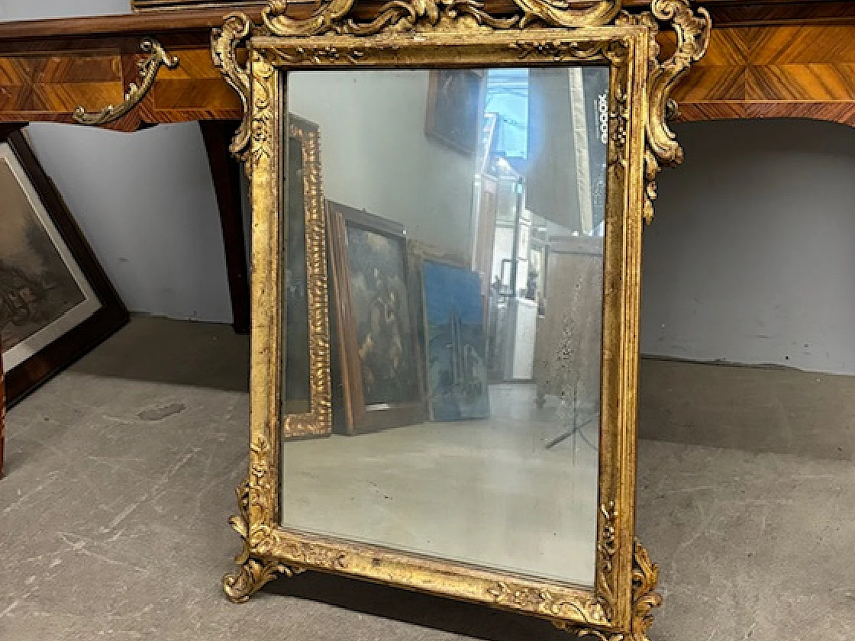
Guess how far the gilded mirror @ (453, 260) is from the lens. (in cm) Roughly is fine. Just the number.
152
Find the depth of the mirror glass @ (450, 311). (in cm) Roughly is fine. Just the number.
153
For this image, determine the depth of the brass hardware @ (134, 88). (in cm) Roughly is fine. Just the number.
171
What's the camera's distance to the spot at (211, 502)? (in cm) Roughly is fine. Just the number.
185
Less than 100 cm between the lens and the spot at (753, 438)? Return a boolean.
False
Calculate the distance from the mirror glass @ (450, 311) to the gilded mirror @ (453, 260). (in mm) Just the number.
64
